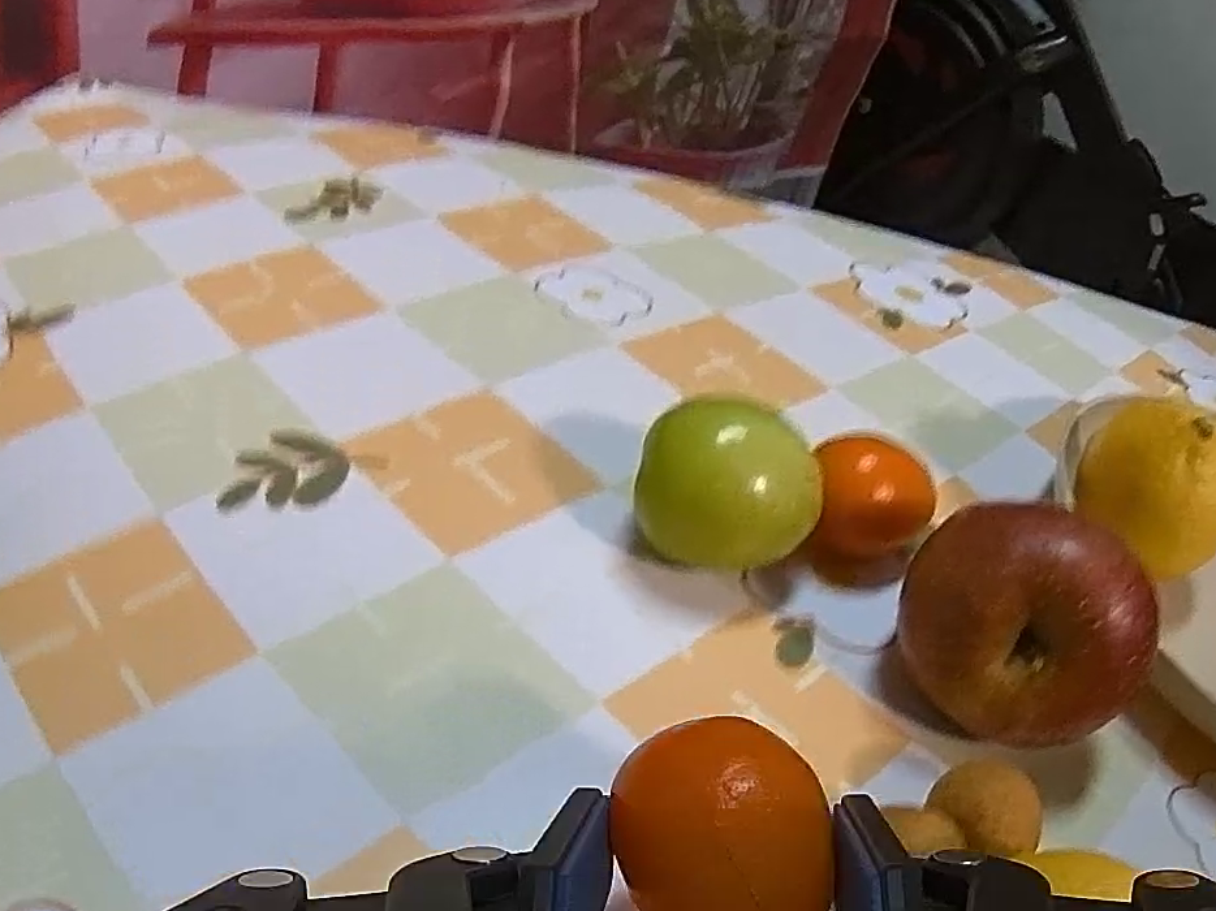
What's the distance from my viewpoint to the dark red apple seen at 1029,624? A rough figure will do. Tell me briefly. 0.22 m or so.
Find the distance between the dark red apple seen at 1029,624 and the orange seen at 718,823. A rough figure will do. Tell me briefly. About 0.11 m apart.
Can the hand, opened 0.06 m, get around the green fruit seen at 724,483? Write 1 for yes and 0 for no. 1
